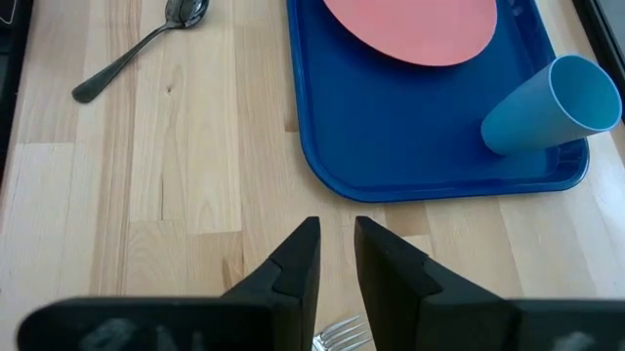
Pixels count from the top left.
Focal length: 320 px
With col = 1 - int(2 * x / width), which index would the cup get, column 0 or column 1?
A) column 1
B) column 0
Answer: B
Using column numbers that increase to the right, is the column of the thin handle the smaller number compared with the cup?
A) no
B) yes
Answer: B
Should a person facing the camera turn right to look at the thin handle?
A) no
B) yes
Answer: B
